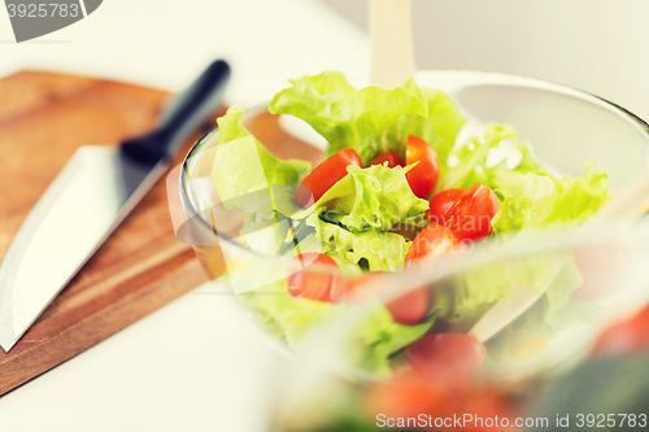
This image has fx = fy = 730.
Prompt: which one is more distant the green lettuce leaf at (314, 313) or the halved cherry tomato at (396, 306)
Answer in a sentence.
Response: The green lettuce leaf is the farther one.

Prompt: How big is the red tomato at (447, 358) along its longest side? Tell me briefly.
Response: Roughly 30 mm at its longest.

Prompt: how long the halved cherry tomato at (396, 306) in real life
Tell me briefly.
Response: Somewhere around 31 mm.

